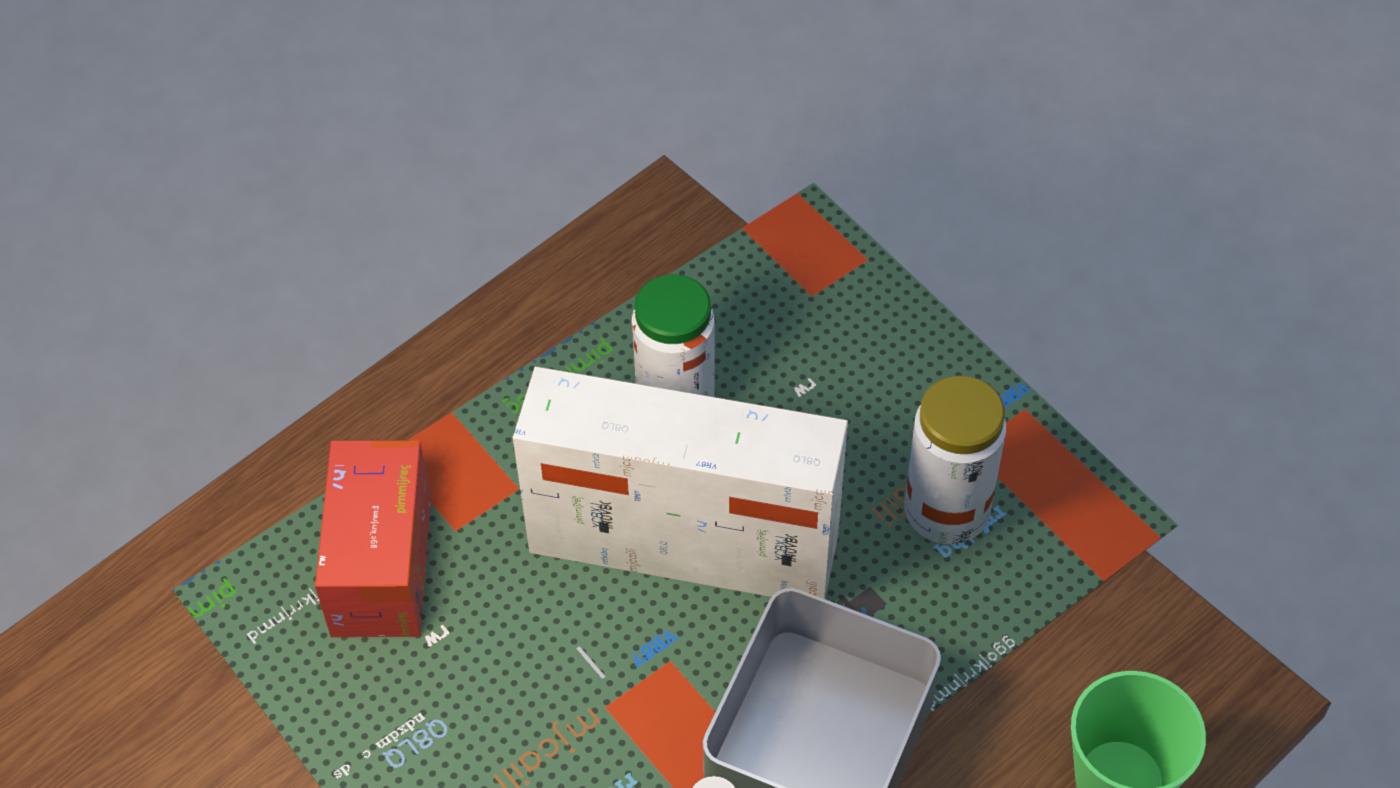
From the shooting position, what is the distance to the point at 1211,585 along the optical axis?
256.1cm

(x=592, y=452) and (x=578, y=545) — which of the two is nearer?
(x=592, y=452)

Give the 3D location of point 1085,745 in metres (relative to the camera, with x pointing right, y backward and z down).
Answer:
(0.268, -1.554, 0.244)

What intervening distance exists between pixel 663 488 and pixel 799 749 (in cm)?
20.9

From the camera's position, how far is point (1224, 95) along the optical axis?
297.5 centimetres

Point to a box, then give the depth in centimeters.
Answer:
(374, 539), 158.4 centimeters

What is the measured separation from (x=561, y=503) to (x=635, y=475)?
79 mm

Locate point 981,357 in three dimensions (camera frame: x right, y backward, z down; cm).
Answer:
(22.2, -176.1, -2.9)

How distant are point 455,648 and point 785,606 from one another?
243 millimetres

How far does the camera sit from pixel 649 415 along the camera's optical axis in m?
1.543

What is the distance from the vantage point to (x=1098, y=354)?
2.742 meters

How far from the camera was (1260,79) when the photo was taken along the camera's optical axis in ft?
9.810

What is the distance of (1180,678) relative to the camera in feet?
5.265

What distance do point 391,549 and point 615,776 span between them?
0.224m

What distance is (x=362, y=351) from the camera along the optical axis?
2755 millimetres

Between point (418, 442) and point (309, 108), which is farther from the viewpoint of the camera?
point (309, 108)

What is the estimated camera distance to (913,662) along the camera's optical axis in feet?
5.191

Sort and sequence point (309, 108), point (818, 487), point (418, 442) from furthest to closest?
point (309, 108)
point (418, 442)
point (818, 487)
